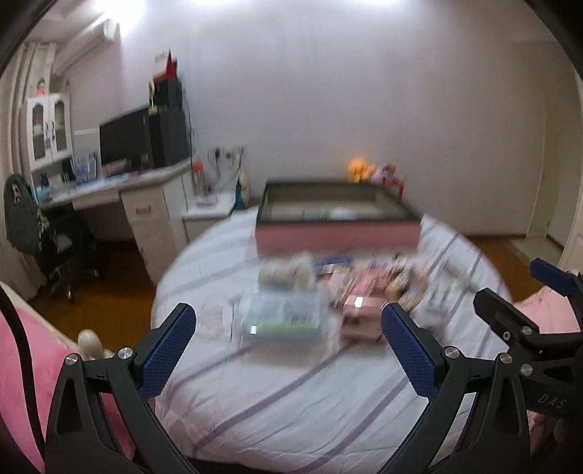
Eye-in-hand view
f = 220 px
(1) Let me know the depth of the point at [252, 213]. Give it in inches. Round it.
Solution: 19 in
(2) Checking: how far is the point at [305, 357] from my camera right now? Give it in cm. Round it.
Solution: 18 cm
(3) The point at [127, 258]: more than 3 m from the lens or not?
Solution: No
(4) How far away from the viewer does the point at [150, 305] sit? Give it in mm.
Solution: 1144 mm
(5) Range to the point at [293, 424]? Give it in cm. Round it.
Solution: 13 cm
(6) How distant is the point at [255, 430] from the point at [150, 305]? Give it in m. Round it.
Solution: 1.32 m
